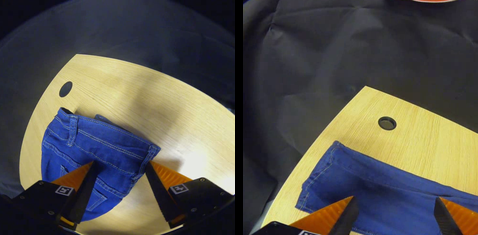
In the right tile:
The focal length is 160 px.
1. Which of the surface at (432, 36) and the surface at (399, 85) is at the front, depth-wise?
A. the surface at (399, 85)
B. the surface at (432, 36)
B
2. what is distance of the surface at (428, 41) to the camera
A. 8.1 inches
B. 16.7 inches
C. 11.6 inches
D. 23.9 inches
C
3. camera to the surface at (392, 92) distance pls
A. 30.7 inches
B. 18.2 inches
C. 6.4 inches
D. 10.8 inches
B
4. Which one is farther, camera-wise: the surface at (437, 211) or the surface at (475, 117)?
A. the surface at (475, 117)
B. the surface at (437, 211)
A
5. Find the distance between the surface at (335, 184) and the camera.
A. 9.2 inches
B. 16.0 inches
A
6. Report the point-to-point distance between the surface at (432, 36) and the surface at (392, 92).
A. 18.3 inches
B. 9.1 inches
B
